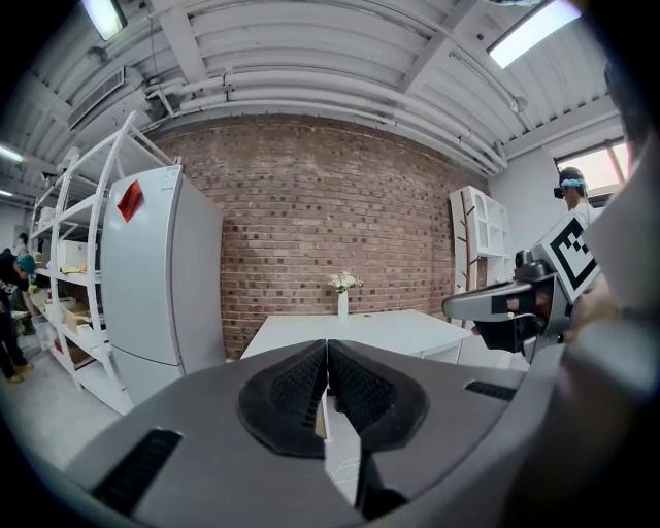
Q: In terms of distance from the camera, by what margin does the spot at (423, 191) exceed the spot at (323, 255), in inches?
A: roughly 8.4 inches
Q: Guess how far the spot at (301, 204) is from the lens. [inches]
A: roughly 43.6 inches
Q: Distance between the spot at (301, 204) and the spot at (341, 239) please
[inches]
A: roughly 15.8 inches
